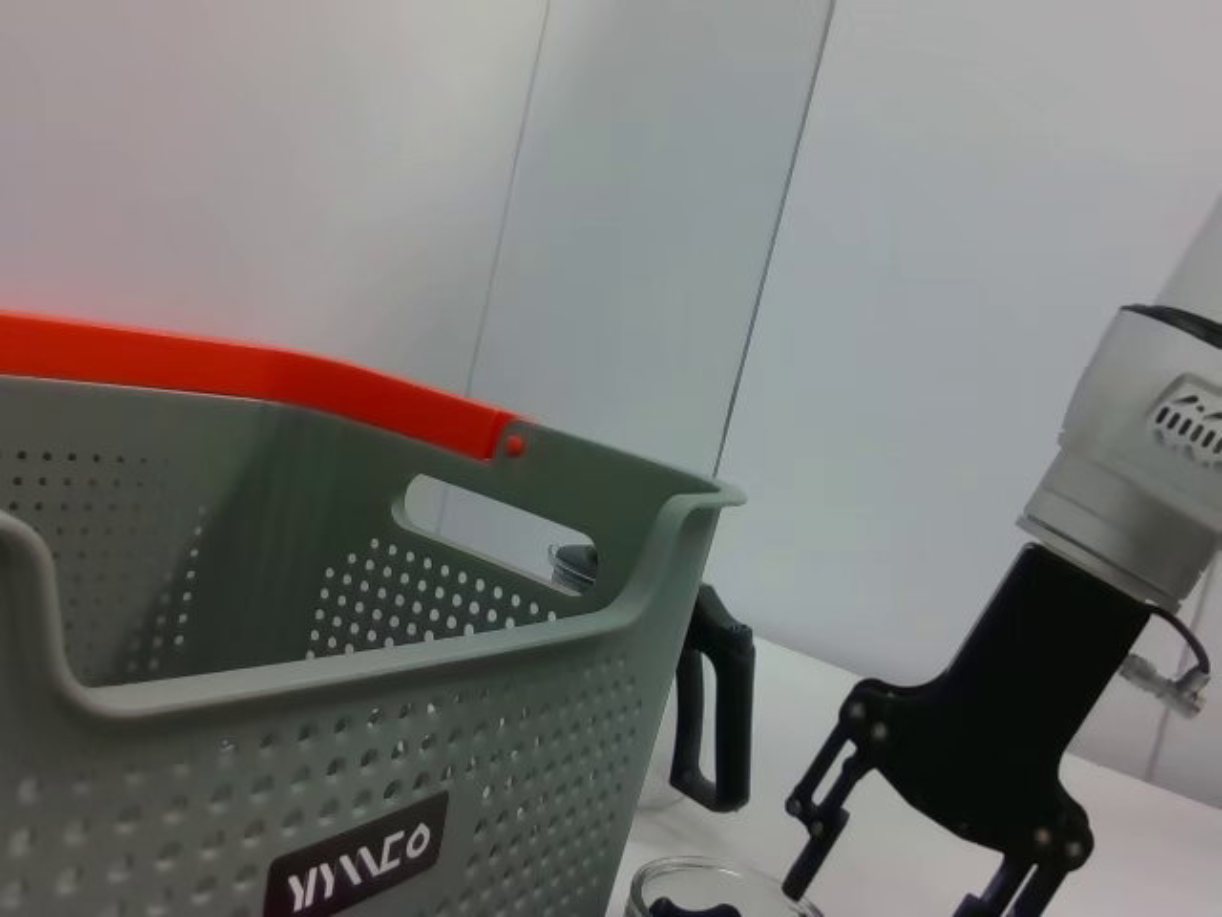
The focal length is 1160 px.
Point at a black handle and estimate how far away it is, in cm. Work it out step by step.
Pixel: (718, 639)
Opposite edges: (709, 808), (717, 595)
Size in the image = √((717 − 709)² + (808 − 595)²) = 213 px
Actual size ≈ 10.4 cm
Distance = focal length × actual size ÷ size in the image = 1160 × 10.4 ÷ 213 = 56.6 cm
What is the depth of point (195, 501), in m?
0.508
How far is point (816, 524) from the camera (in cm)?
98.6
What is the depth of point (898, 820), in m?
0.668
